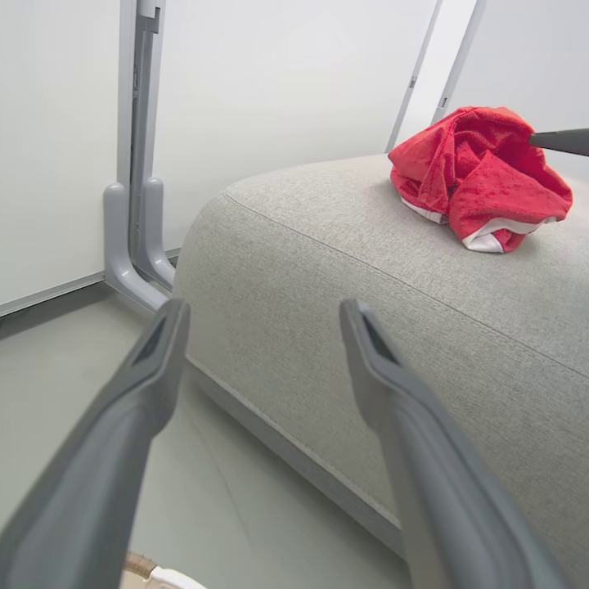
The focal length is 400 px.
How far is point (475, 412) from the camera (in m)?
0.308
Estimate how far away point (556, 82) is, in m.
1.088
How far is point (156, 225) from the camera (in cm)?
76.6
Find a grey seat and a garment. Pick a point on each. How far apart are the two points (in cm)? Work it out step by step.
Grey seat: at (555, 336), depth: about 30.2 cm
Garment: at (475, 178), depth: about 36.2 cm
Gap across the image: about 14.0 cm
Depth gap = 36.2 - 30.2 = 6.0 cm
Distance = sqrt(gap across the image^2 + depth gap^2) = sqrt(14.0^2 + 6.0^2) = 15.2 cm
